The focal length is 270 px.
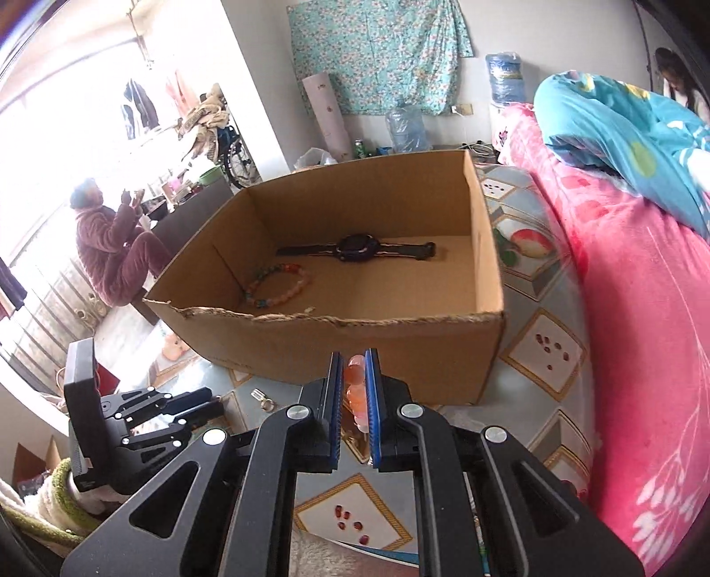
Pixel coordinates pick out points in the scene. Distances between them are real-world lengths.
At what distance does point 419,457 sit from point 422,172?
0.935ft

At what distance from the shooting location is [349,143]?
193.9 cm

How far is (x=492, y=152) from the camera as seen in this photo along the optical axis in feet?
5.251

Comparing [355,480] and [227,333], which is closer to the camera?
[355,480]

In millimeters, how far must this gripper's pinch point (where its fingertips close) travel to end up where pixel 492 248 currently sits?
99

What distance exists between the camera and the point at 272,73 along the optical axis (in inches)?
56.18

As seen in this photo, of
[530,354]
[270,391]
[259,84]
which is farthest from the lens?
[259,84]

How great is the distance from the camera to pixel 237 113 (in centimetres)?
151.3

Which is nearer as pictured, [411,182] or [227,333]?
[227,333]

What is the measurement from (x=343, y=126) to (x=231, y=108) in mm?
867

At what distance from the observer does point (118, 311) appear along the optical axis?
1616 millimetres

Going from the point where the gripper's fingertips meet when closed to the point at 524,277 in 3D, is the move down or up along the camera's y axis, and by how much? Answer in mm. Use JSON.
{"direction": "up", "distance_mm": 54}

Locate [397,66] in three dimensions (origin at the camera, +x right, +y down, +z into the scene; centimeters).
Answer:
(33.2, -165.3, 145.0)

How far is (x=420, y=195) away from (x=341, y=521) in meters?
0.330

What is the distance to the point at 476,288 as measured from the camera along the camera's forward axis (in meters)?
0.252

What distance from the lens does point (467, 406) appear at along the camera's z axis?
0.186 m

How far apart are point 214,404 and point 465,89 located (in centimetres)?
221.1

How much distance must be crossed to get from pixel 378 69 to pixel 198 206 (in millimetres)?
1585

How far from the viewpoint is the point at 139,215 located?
3.575ft

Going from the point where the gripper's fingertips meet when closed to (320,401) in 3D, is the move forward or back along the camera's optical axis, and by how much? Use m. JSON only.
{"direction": "back", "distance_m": 0.042}

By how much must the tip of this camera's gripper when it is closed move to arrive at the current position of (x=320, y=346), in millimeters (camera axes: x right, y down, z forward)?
(-20, -5, 35)

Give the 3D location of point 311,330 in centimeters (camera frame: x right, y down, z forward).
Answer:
(-2.3, 2.1, 15.2)

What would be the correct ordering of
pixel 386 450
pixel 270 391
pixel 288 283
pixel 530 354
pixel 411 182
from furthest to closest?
pixel 288 283 → pixel 411 182 → pixel 270 391 → pixel 530 354 → pixel 386 450

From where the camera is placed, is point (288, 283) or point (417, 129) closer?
point (288, 283)

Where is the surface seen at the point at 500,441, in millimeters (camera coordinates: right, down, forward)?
(42, 42, 61)

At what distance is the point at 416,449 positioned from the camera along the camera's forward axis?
68 mm

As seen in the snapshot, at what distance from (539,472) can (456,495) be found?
0.025 meters
